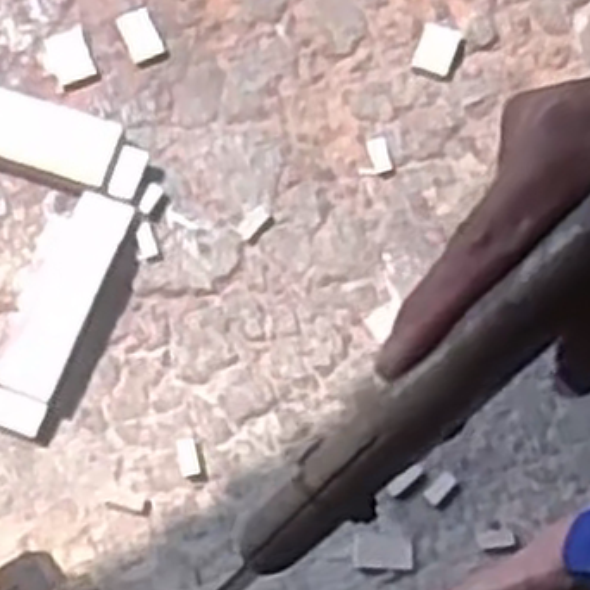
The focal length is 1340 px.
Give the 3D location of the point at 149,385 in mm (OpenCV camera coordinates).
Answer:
(-143, 89, 1311)

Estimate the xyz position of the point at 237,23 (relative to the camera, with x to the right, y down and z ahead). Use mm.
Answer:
(-61, -286, 1411)

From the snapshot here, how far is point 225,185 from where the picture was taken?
1370mm

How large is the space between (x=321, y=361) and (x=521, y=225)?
0.957m

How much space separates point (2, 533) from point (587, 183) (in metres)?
0.983

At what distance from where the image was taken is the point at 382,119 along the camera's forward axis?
1392 millimetres

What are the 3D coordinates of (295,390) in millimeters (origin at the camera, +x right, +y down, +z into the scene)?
(1, 94, 1322)

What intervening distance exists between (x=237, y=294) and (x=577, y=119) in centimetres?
97.4

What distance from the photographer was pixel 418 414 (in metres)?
0.377

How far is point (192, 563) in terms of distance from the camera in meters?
1.279

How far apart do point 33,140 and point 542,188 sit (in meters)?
1.041

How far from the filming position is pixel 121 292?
4.376ft

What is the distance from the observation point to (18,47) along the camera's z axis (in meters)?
1.398

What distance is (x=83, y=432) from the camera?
1292mm

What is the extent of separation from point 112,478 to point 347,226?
34.4 centimetres

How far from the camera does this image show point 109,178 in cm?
135.0

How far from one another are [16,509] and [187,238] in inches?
12.35

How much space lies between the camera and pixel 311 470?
0.385 m
